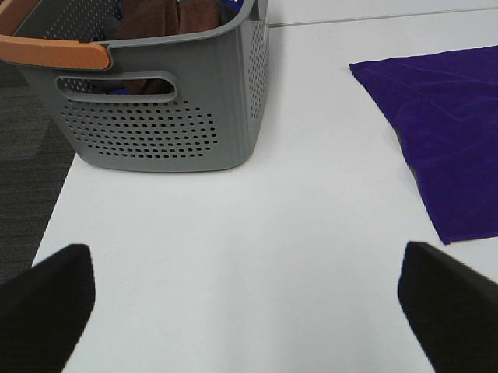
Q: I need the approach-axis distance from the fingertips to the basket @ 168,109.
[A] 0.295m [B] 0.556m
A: [A]
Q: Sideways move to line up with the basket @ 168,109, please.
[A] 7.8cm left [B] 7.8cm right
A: [A]
